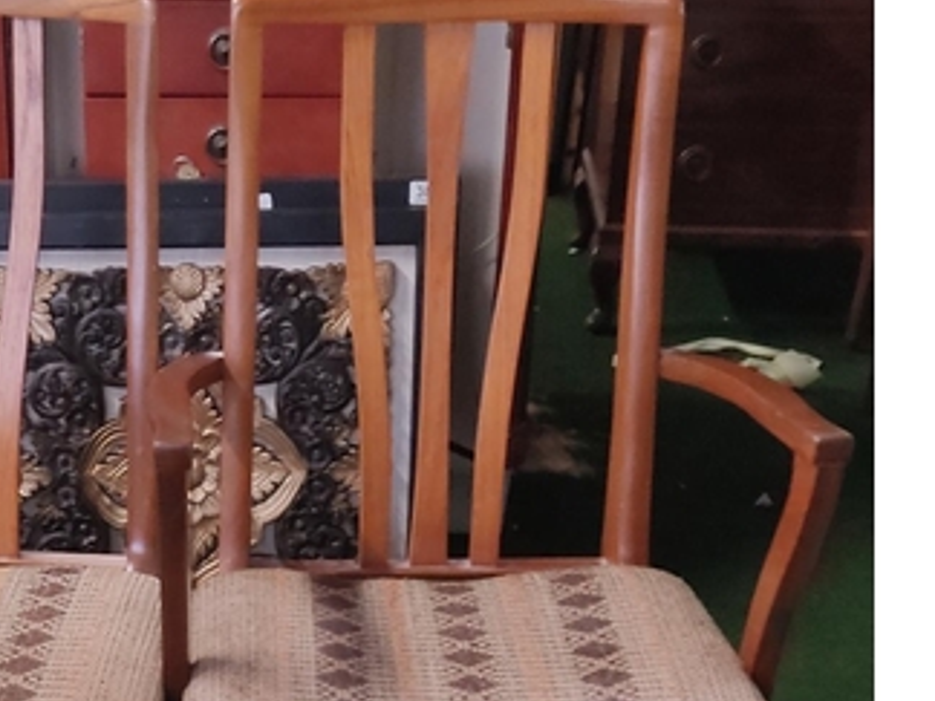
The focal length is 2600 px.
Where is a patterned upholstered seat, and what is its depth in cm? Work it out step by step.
Pixel: (468, 693)
Edge pixels: (191, 682), (763, 699)
Size in pixels = √((763 - 191)² + (699 - 682)²) = 572 px
True size ≈ 46.3 cm
Distance = focal length · true size / size in pixels = 2600 · 46.3 / 572 = 210.5 cm
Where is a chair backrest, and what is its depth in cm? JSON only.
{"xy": [440, 252], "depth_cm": 229.8}
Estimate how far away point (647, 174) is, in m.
2.250
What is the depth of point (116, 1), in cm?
223.3
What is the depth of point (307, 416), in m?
2.830
